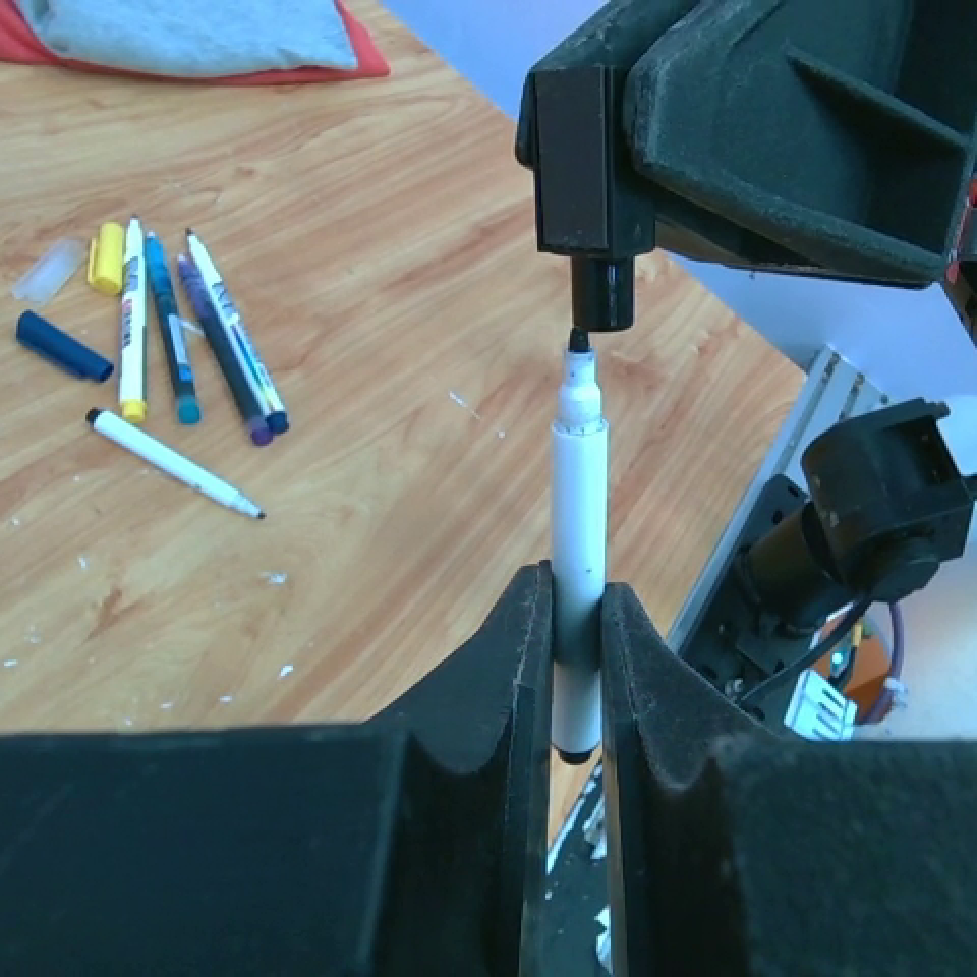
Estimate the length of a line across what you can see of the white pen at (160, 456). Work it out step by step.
Physical size ≈ 8.4 cm
Endpoints: (88, 412), (260, 516)
Size in pixels = √((260 − 88)² + (516 − 412)²) = 201 px
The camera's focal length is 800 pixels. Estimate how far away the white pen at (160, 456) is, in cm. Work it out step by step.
Depth = focal length × physical size ÷ size in pixels = 800 × 8.4 ÷ 201 = 33.4 cm
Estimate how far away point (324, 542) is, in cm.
37.2
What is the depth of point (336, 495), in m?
0.39
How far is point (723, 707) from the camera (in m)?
0.09
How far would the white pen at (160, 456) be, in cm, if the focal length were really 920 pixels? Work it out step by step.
Depth = focal length × physical size ÷ size in pixels = 920 × 8.4 ÷ 201 = 38.4 cm
